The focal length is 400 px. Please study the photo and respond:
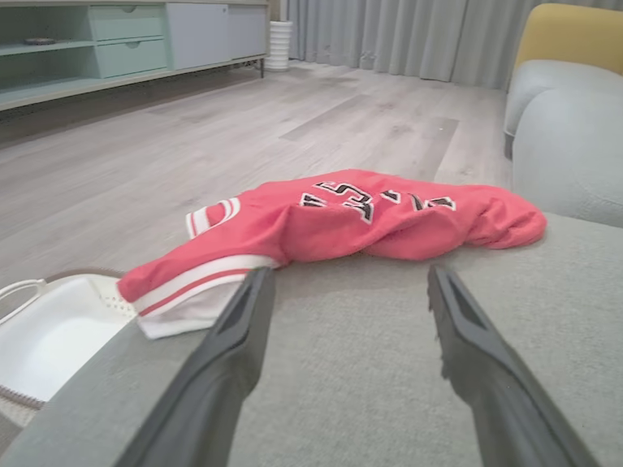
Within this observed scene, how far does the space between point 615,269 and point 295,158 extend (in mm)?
1371

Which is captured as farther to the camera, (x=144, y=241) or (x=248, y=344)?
(x=144, y=241)

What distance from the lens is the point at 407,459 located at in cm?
19.6

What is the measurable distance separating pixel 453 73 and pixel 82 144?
308.5 centimetres

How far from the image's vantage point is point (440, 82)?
136.08 inches

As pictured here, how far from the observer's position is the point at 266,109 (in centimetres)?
224.7

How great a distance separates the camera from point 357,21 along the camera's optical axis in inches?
143.33

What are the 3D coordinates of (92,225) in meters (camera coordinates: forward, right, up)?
(1.117, -0.588, 0.021)

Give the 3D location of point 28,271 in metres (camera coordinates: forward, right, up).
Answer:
(0.929, -0.633, -0.086)

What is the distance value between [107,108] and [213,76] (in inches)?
40.88

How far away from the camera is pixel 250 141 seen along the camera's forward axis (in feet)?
5.787

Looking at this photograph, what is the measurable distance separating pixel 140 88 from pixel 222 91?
1.573 feet

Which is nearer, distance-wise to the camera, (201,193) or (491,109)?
(201,193)

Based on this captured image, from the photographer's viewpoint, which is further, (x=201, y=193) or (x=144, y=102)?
(x=144, y=102)

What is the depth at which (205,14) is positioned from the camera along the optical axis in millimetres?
2286

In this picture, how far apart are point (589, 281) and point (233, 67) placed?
341.5 centimetres

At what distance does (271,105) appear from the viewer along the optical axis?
2.320 meters

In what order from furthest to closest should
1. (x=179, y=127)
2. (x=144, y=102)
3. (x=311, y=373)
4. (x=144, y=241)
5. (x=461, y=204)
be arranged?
(x=144, y=102) → (x=179, y=127) → (x=144, y=241) → (x=461, y=204) → (x=311, y=373)

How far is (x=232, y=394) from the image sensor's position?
77mm

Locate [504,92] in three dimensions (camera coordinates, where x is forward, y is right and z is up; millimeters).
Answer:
(3230, 1624, 1193)

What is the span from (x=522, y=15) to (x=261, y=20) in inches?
83.06

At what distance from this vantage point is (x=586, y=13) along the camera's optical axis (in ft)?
7.422

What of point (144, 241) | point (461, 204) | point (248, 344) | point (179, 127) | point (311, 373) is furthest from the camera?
point (179, 127)
